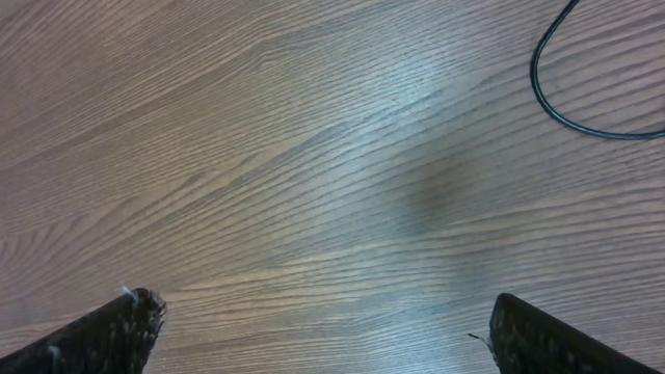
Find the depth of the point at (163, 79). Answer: about 14.4 inches
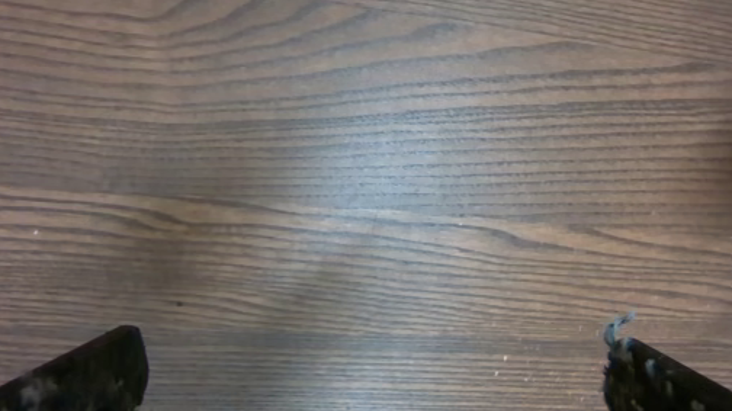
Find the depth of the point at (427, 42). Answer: about 11.2 inches
